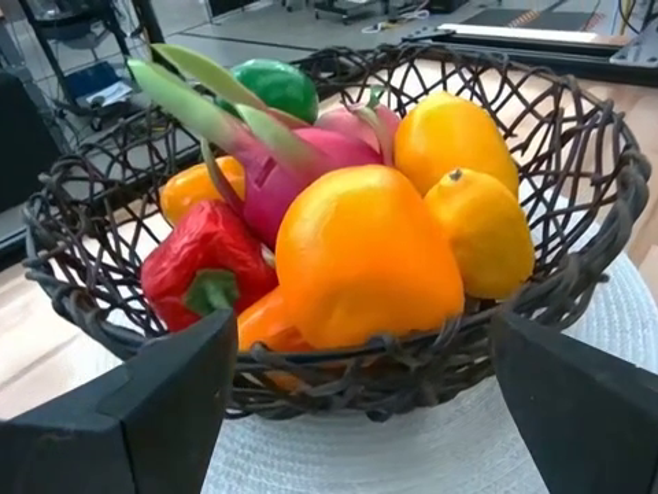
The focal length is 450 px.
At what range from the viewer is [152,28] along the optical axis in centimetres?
345.4

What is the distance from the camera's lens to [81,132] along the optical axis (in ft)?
10.81

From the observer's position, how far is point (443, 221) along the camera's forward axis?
223 mm

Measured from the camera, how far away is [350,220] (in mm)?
148

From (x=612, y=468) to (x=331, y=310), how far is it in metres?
0.09

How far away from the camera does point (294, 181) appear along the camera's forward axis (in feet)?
0.77

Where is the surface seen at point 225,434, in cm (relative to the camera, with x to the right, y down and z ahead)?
(-5.5, 10.0, 23.4)

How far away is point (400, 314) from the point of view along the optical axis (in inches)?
5.63

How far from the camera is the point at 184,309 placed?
0.24m

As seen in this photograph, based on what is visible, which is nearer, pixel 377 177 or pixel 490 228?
pixel 377 177

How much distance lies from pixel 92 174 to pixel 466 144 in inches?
9.22

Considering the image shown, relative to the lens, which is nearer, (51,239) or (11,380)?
(51,239)

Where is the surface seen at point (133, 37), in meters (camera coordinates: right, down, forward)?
(-1.560, -1.667, 3.513)

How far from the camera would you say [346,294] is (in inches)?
5.58

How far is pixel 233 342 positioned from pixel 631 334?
0.25 m

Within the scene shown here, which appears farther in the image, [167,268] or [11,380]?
[11,380]
